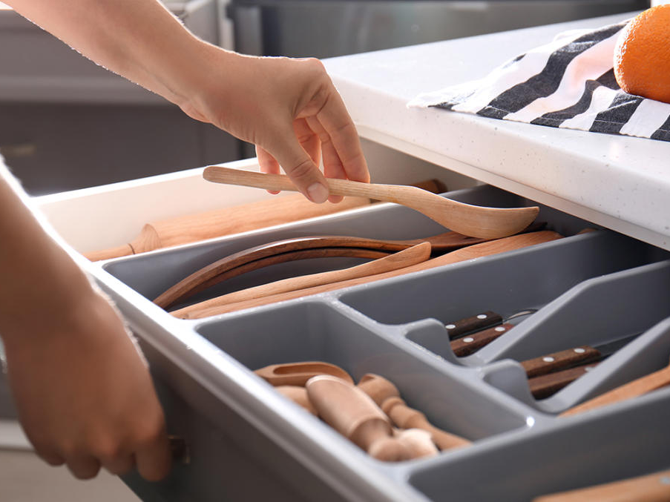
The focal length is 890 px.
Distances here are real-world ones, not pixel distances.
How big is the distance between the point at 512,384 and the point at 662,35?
0.37m

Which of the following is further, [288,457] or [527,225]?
[527,225]

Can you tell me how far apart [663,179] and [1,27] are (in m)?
1.93

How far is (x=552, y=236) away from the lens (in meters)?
0.84

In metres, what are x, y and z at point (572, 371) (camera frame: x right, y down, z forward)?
(0.17, 0.09, 0.64)

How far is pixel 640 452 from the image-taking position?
52 centimetres

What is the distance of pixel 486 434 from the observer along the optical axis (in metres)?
0.55

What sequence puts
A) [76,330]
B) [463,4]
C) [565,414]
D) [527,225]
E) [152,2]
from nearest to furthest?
[76,330], [565,414], [152,2], [527,225], [463,4]

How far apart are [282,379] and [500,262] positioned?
0.24 metres

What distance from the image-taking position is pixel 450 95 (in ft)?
2.86

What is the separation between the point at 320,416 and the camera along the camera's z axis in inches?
21.7

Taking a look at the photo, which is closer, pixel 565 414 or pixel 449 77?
pixel 565 414

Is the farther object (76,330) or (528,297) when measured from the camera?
(528,297)

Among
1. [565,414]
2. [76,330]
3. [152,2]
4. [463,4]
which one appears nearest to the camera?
[76,330]

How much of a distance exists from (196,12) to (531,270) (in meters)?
1.59

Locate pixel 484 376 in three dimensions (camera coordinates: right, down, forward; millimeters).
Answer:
(97, 82, 580)

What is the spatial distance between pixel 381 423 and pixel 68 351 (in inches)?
7.3

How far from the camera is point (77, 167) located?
7.89 ft

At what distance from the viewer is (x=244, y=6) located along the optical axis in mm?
2233

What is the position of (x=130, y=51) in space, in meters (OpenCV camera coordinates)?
(-0.17, -0.17, 0.74)

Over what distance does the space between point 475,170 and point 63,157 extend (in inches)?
70.7

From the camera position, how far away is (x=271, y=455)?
503 millimetres

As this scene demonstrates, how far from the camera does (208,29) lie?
2255 millimetres
